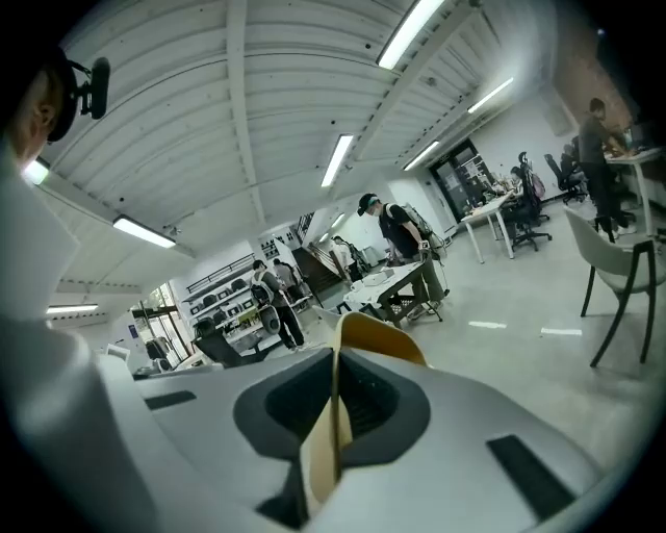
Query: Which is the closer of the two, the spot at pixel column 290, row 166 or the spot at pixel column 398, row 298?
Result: the spot at pixel column 398, row 298
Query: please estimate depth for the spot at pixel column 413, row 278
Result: 1.30 meters
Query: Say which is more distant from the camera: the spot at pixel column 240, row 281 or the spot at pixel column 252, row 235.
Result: the spot at pixel column 252, row 235
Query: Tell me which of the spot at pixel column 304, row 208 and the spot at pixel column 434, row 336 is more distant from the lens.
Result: the spot at pixel column 304, row 208
